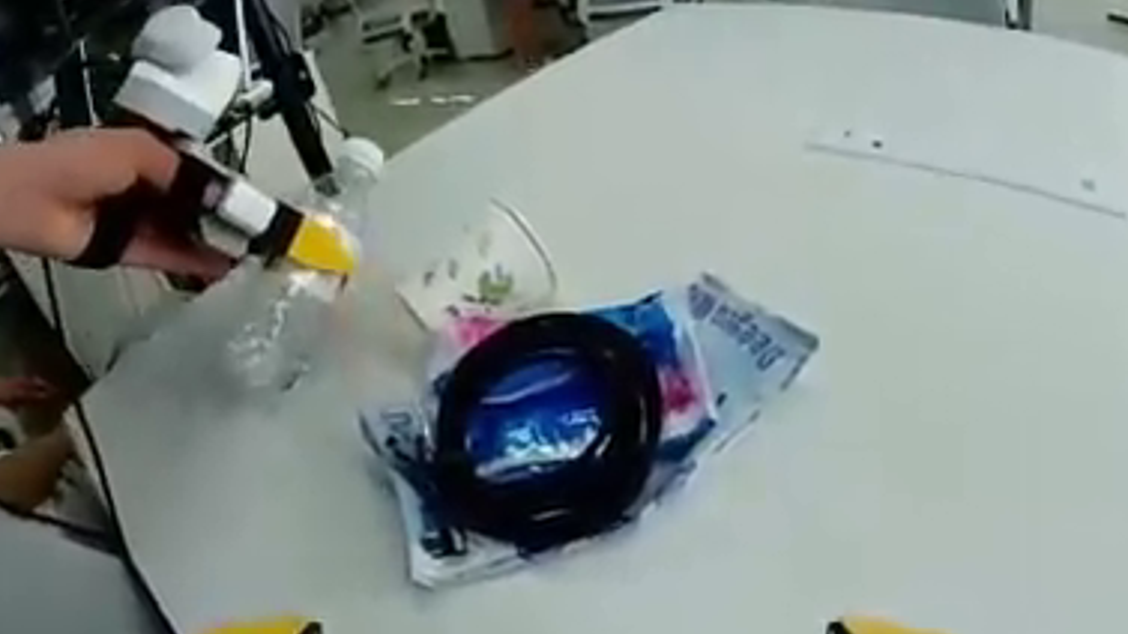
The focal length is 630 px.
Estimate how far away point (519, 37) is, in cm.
341.8
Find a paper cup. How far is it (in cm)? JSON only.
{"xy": [498, 267], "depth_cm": 35.7}
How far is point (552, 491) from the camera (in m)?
0.263
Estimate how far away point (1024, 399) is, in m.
0.253
